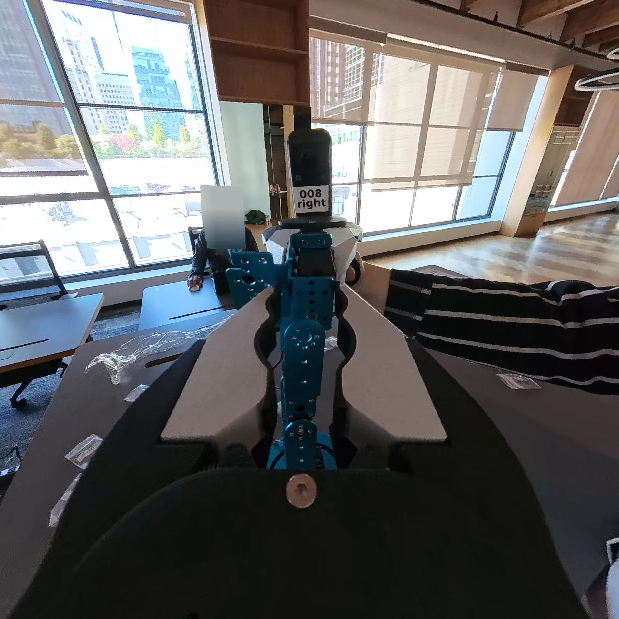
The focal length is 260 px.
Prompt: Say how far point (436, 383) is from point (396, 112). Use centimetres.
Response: 490.7 centimetres

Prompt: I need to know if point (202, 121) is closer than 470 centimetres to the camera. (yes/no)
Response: yes

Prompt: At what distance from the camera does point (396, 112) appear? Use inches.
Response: 150.5 inches

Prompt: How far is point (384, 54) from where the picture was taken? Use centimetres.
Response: 335.5 centimetres

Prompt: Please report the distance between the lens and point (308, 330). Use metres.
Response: 0.148 metres

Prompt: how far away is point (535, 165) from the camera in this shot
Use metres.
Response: 4.952 metres

